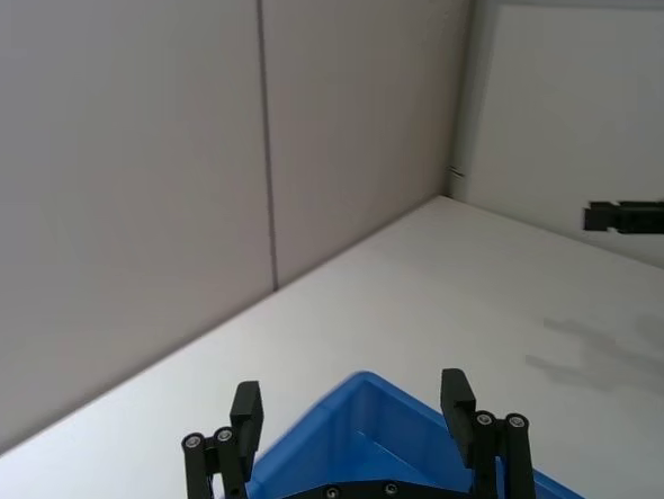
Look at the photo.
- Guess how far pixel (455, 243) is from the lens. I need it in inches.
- Pixel (455, 243) sits about 27.5 inches away.
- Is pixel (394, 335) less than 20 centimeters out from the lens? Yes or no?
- no
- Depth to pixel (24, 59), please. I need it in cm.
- Depth: 29.0 centimeters.
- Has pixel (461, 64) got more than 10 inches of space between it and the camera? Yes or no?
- yes
